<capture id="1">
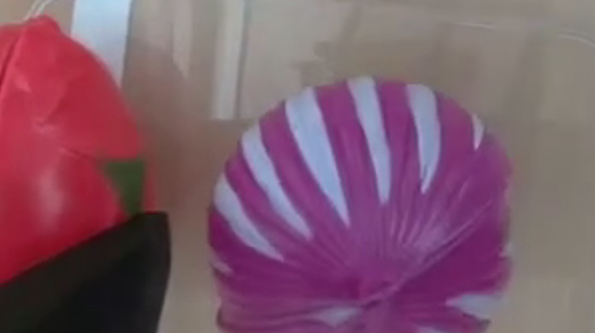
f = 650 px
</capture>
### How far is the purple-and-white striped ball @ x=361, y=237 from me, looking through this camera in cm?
About 10.4 centimetres

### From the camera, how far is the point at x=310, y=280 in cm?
About 10.5 centimetres

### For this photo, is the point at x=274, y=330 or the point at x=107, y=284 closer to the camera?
The point at x=107, y=284

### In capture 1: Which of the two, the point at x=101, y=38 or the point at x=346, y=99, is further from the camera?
The point at x=101, y=38

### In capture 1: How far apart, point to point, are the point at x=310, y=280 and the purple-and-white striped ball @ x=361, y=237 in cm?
About 1.1 centimetres

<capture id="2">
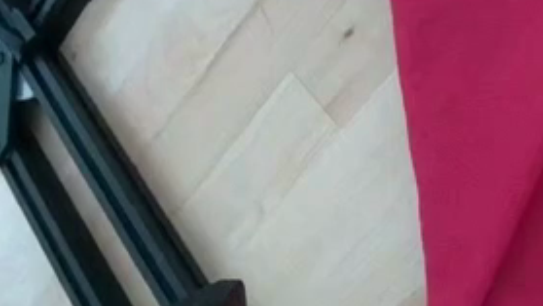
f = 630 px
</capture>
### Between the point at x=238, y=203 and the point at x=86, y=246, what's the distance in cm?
About 11.3 centimetres

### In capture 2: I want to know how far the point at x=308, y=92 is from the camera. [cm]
About 33.1 centimetres

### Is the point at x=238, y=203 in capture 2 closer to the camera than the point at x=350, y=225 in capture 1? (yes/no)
No

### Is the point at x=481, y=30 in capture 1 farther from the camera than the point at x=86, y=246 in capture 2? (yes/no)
No

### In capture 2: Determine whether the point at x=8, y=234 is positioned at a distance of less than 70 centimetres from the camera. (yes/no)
Yes

